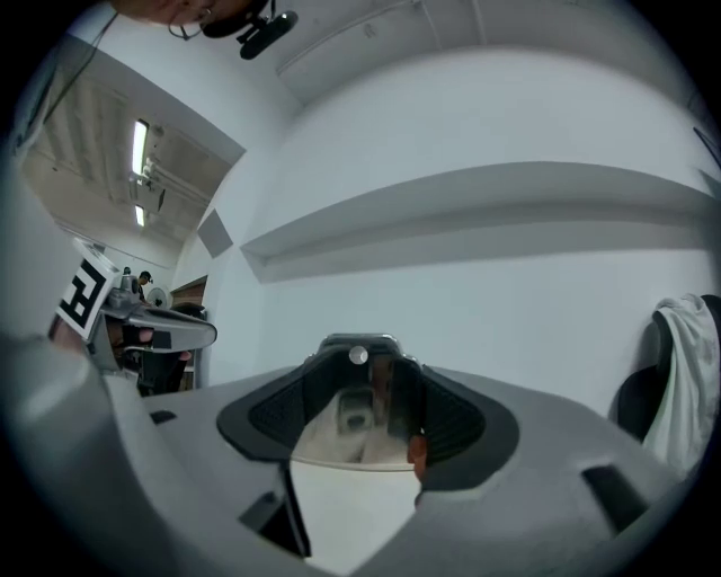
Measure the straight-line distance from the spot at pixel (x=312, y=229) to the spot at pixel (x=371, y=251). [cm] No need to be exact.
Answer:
23
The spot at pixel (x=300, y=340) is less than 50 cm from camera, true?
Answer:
No.
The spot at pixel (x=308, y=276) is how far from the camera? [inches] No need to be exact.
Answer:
26
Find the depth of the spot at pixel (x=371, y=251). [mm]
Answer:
549
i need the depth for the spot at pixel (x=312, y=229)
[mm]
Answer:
589
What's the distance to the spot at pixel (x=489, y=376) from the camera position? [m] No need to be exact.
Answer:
0.32
